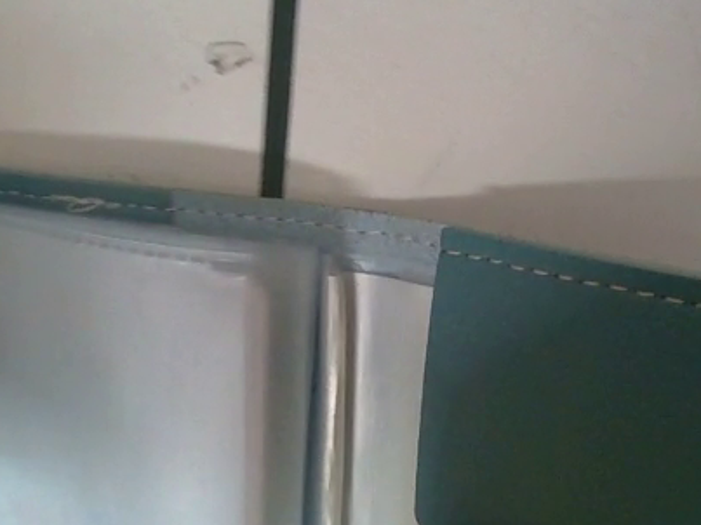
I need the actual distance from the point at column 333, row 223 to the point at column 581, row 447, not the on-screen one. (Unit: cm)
Around 4 cm.
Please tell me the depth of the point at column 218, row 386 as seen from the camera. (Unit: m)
The camera is 0.10 m from the point at column 218, row 386.
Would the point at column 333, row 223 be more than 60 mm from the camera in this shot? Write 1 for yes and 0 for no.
1
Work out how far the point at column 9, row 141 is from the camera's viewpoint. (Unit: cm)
Looks like 12 cm.
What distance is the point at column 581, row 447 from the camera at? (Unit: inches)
Maybe 3 in.
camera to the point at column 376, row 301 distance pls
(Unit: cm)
9 cm or so.
